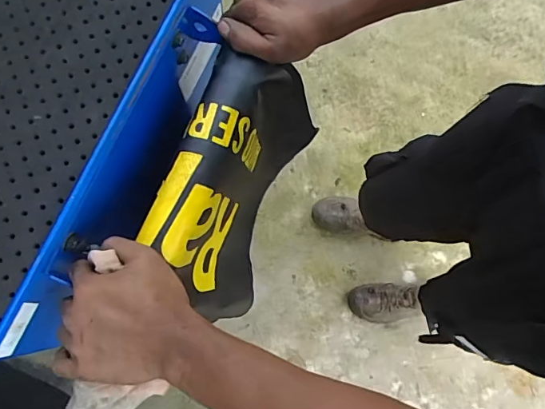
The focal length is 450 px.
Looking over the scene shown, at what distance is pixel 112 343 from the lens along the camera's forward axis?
0.360 meters

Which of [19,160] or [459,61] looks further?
[459,61]

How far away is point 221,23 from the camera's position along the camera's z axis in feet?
1.454

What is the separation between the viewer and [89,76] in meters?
0.413

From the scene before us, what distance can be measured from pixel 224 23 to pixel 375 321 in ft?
3.624

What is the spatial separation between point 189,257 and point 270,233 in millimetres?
902

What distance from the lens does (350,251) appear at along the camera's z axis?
4.519 feet

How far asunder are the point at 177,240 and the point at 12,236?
0.141 m

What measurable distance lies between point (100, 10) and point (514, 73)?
149.6 cm

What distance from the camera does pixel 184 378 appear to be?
34.6 centimetres

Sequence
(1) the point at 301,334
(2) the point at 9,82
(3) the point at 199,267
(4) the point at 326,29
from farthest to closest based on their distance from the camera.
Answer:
(1) the point at 301,334, (3) the point at 199,267, (4) the point at 326,29, (2) the point at 9,82

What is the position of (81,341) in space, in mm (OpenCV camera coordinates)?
(-152, 109, 354)

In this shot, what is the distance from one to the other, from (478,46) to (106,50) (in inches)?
56.80

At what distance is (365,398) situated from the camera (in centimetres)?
28.4

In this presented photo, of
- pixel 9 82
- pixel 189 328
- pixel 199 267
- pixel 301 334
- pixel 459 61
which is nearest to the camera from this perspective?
pixel 189 328

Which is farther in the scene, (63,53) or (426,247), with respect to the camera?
(426,247)

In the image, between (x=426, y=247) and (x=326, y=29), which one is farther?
(x=426, y=247)

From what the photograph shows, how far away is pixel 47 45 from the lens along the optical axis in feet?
1.351

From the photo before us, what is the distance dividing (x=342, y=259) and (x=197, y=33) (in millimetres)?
987

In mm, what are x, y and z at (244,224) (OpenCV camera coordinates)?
(-46, 33, 731)

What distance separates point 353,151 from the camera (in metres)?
1.448

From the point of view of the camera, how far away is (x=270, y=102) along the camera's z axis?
52.0 centimetres

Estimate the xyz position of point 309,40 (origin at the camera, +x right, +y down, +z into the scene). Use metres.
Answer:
(0.038, -0.170, 0.460)
